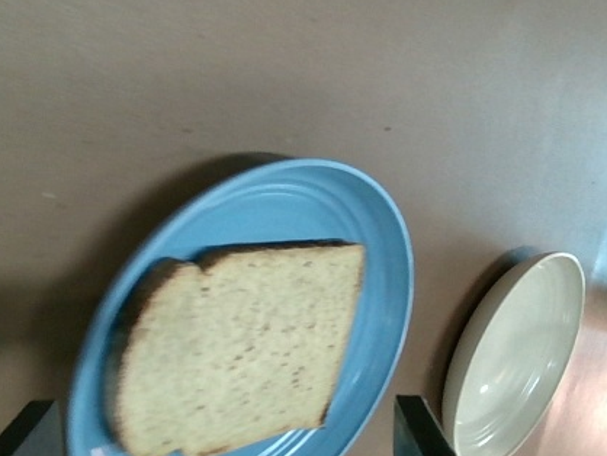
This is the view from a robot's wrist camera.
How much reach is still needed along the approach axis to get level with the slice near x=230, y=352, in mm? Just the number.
101
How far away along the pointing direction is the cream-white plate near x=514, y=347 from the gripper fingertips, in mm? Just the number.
328
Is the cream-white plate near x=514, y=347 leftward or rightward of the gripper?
right
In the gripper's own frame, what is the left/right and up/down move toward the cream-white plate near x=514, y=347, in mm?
right by 231, down by 100
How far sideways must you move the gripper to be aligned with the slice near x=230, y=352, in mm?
left by 7
